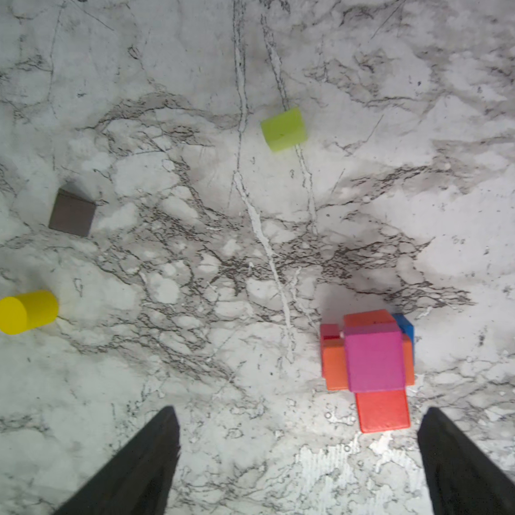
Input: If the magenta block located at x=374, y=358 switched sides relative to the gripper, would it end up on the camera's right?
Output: no
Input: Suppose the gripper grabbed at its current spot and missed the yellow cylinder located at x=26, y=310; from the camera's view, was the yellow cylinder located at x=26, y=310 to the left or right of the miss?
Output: left
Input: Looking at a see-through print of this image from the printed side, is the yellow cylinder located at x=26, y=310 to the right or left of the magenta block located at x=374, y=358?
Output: left
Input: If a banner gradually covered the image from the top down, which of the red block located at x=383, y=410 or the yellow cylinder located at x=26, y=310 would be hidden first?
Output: the yellow cylinder
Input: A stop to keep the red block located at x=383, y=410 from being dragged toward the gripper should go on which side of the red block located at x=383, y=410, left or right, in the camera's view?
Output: left
